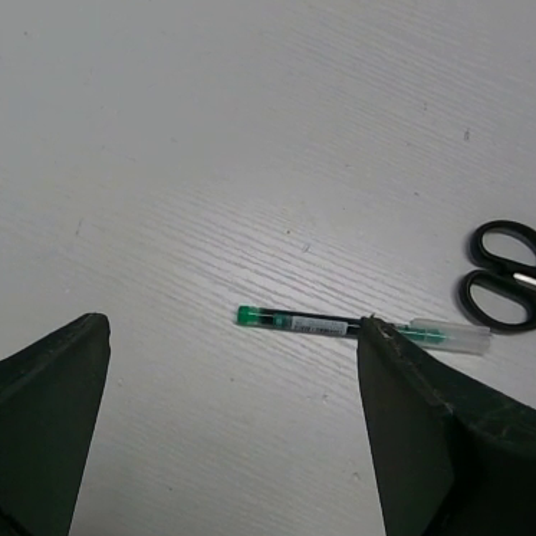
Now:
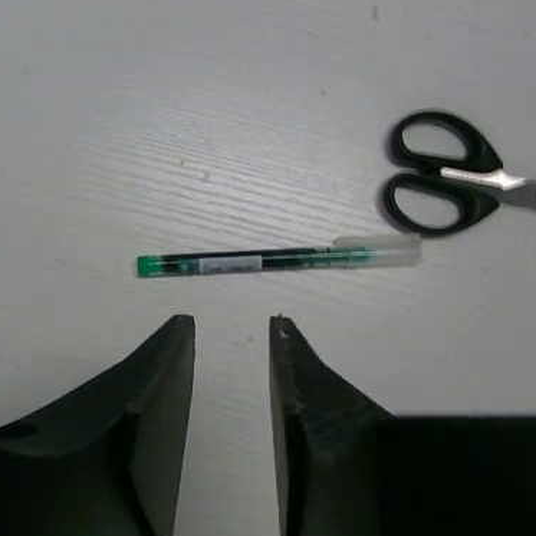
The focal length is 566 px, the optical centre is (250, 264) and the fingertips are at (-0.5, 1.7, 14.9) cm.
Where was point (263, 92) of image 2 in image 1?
[364, 186]
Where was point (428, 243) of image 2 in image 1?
[497, 337]
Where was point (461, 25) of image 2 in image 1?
out of view
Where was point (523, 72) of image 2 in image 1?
out of view
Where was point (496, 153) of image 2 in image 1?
out of view
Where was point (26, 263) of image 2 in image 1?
[143, 296]
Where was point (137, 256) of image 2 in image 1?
[239, 305]
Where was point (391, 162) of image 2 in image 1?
[468, 261]
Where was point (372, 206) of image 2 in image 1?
[448, 296]
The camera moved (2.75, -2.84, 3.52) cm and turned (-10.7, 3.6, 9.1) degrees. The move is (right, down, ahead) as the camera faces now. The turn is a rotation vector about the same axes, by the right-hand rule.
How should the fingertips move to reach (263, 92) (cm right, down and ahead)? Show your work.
Same point in image 1: (364, 186)
Lens distortion: small
With the camera's turn undone = (364, 186) rotated by (10.7, -3.6, -9.1) degrees = (309, 61)
Shift in x = 309 - 263 = 46 px
Pixels from centre = 309 - 250 = 59 px
Depth = (focal length * move right - pixels from centre * move ahead) / shift = (566 * 2.75 - 59 * 3.52) / 46 = (1556.5 - 207.68) / 46 = 1348.82 / 46 = 29.3 cm
Right of the camera = (x - centre x) * depth / focal length = (263 - 250) * 29.3 / 566 = 0.7 cm
Down from the camera = (y - centre y) * depth / focal length = (92 - 264) * 29.3 / 566 = -8.9 cm
Offset = (right, down, depth) - fingertips = (0.7, -8.9, 29.3) - (-0.5, 1.7, 14.9) = (1.2, -10.6, 14.4) cm
Between the fingers? no
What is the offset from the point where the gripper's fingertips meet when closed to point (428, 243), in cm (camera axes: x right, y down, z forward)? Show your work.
Same point in image 1: (497, 337)
Lens distortion: small
With the camera's turn undone = (497, 337) rotated by (10.7, -3.6, -9.1) degrees = (456, 195)
Shift in y = 195 - 243 = -48 px
Pixels from centre = 195 - 264 = -69 px
Depth = (focal length * move down - pixels from centre * move ahead) / shift = (566 * (-2.84) - (-69) * 3.52) / (-48) = (-1607.44 - (-242.88)) / (-48) = -1364.56 / (-48) = 28.4 cm
Right of the camera = (x - centre x) * depth / focal length = (428 - 250) * 28.4 / 566 = 8.9 cm
Down from the camera = (y - centre y) * depth / focal length = (243 - 264) * 28.4 / 566 = -1.1 cm
Offset = (right, down, depth) - fingertips = (8.9, -1.1, 28.4) - (-0.5, 1.7, 14.9) = (9.4, -2.8, 13.5) cm
Between the fingers? no
